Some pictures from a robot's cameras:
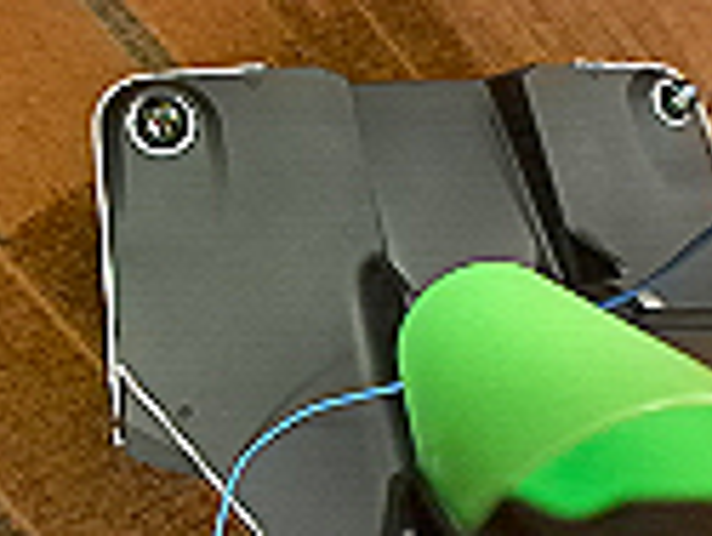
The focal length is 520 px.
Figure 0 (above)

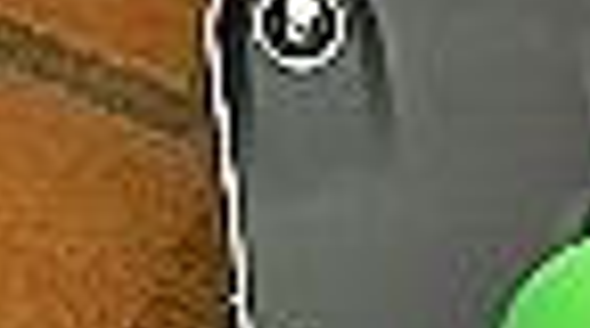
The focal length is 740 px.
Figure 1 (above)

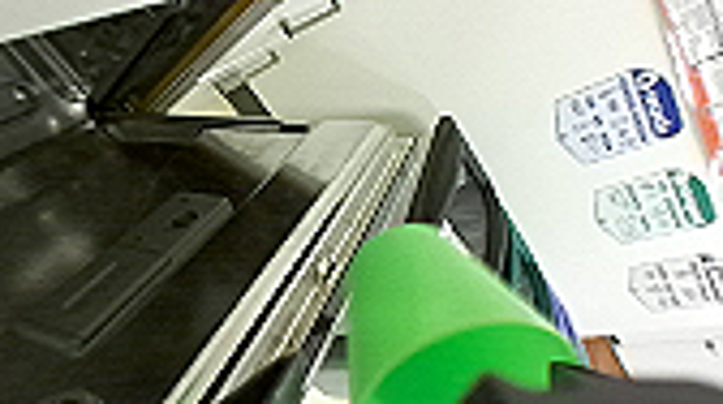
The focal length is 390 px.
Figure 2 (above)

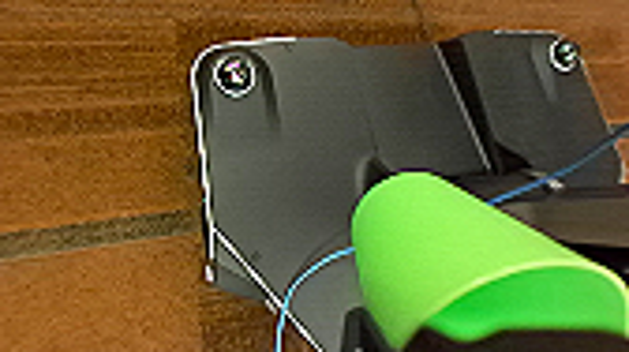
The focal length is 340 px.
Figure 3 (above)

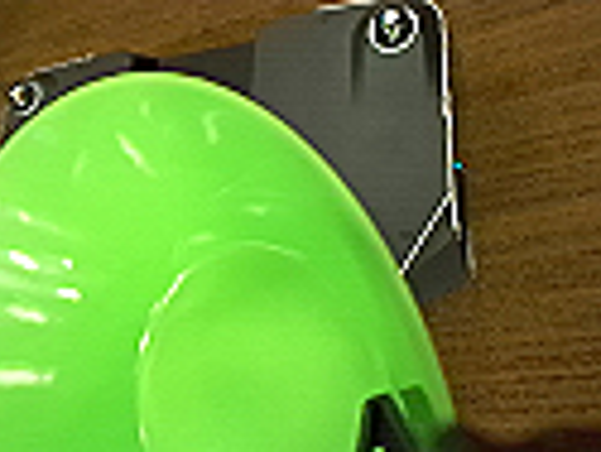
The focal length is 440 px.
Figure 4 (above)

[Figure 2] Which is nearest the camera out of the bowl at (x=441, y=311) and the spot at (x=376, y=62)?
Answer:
the bowl at (x=441, y=311)
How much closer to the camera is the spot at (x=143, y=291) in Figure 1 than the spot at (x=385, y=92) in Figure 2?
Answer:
398 millimetres
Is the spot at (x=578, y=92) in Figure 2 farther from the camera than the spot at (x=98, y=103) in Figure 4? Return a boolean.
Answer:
true
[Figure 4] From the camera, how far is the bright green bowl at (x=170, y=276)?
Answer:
197 millimetres
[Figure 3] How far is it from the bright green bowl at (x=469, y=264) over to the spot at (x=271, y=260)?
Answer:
327 millimetres
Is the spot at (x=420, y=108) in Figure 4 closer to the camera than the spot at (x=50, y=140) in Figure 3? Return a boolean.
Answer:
true
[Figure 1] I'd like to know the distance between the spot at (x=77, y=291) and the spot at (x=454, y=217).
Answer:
396 millimetres
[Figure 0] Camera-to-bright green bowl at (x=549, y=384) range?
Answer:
118 millimetres
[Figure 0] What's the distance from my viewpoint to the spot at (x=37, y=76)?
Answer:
658 millimetres
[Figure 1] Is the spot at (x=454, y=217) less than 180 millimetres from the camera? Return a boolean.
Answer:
false
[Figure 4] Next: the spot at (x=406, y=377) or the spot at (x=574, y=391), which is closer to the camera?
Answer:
the spot at (x=406, y=377)
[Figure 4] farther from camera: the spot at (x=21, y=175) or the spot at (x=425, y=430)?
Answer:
the spot at (x=21, y=175)
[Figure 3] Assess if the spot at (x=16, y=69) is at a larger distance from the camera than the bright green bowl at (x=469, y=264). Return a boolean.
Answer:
true
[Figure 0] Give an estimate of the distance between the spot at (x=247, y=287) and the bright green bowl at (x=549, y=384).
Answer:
325 millimetres
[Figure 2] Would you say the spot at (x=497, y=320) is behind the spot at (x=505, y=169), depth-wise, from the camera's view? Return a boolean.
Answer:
false
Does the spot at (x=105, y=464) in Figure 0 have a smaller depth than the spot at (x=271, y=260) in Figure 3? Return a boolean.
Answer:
false
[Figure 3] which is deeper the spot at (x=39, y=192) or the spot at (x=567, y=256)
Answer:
the spot at (x=39, y=192)
